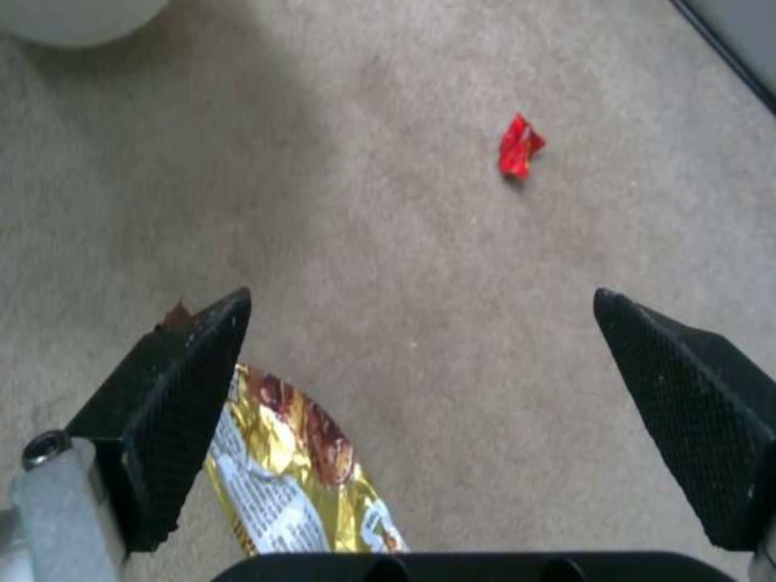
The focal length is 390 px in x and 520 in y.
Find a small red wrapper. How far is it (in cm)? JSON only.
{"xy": [521, 142], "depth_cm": 40.9}
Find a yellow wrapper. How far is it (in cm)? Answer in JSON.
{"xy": [295, 491], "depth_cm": 24.3}
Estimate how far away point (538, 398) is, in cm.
31.4
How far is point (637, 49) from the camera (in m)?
0.579
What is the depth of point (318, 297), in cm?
29.5
